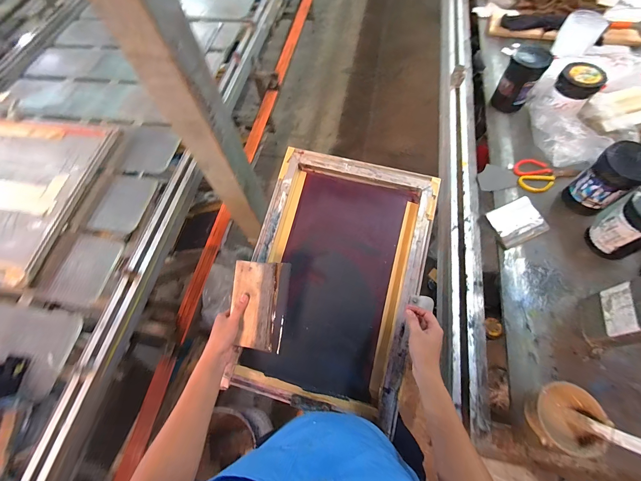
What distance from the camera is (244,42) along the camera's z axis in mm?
1171

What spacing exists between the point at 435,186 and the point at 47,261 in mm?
1064

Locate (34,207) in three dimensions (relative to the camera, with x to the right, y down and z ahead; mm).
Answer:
(-874, -101, 885)

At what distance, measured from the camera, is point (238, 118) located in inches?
81.61

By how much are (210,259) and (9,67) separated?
1.207 metres

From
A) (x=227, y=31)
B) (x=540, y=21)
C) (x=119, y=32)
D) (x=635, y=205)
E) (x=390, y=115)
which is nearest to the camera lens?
(x=119, y=32)

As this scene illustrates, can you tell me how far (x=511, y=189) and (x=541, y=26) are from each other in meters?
0.736

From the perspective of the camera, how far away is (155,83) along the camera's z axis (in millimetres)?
578

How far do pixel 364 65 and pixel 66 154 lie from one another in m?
2.017

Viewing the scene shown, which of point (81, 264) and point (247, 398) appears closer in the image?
point (81, 264)

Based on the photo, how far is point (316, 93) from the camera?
7.050ft

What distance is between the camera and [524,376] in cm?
60.9

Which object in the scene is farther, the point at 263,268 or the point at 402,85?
the point at 402,85

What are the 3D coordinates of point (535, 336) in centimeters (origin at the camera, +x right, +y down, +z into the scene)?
(48.4, 21.5, 65.1)

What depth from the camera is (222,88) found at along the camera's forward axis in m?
1.049

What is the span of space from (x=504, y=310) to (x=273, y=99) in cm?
133.5

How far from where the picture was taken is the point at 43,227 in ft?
2.791

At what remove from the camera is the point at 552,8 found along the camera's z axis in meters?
1.043

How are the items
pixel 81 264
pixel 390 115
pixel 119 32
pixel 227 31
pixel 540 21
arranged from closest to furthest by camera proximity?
pixel 119 32 → pixel 81 264 → pixel 540 21 → pixel 227 31 → pixel 390 115

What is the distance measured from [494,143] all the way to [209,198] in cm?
142.5

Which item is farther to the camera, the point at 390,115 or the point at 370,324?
the point at 390,115

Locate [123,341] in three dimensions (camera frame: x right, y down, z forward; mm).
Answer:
(-490, 250, 718)

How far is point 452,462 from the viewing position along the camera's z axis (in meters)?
0.430
